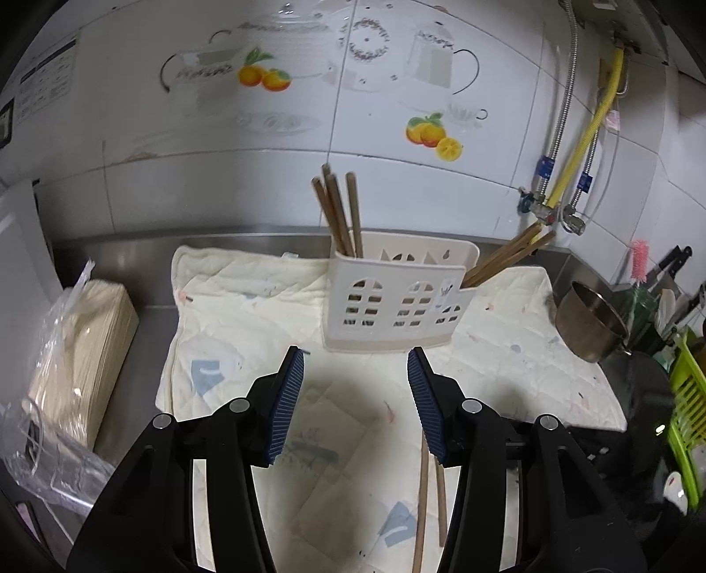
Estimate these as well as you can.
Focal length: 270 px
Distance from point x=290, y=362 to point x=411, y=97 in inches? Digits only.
13.9

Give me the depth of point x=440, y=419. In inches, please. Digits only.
2.9

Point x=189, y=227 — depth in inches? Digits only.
12.8

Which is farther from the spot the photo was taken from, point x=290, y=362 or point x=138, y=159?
point x=138, y=159

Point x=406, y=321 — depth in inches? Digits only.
12.9

